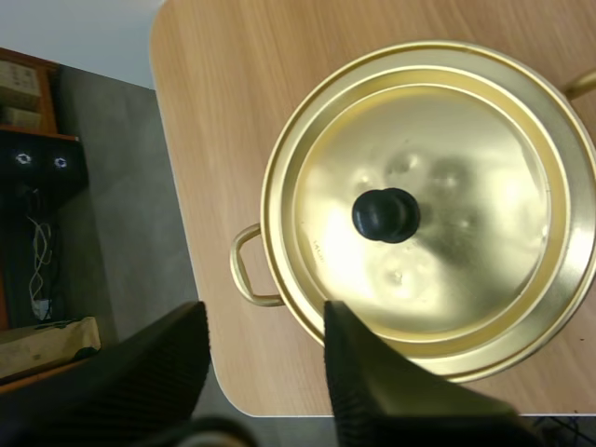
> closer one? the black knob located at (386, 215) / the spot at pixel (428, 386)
the spot at pixel (428, 386)
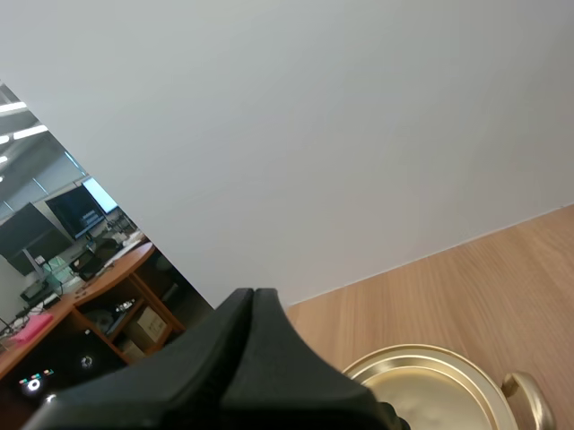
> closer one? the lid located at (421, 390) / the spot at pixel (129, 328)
the lid located at (421, 390)
